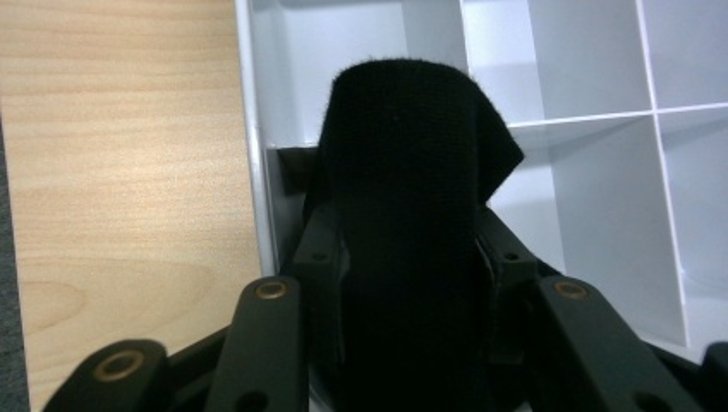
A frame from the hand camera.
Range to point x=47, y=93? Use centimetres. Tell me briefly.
Maybe 14.4 centimetres.
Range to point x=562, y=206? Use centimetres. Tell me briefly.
Maybe 16.7 centimetres.
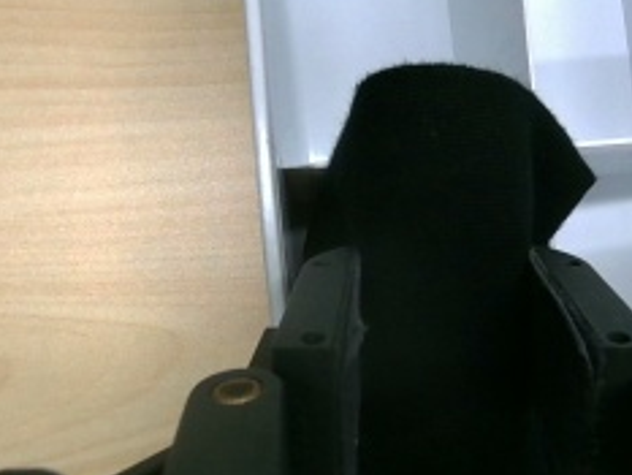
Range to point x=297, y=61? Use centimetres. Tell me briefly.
Maybe 18.5 centimetres.
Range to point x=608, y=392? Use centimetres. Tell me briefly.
Maybe 6.9 centimetres.
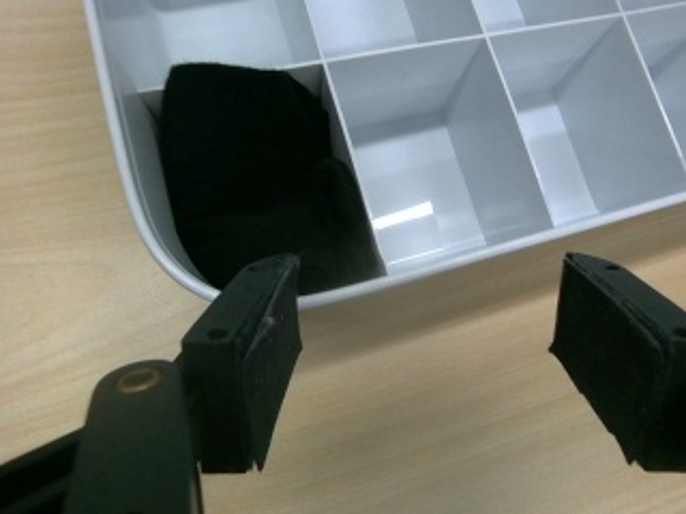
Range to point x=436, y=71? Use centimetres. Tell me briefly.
Maybe 18.0 centimetres.
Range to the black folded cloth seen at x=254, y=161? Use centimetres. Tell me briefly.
Maybe 15.2 centimetres.
